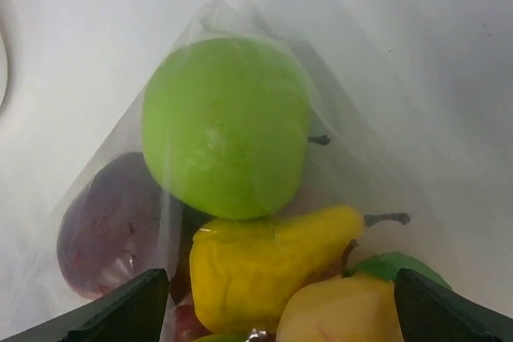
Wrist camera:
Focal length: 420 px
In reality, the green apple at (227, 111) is sixty-six millimetres wide.
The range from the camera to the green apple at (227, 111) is one hundred fifty-two millimetres.
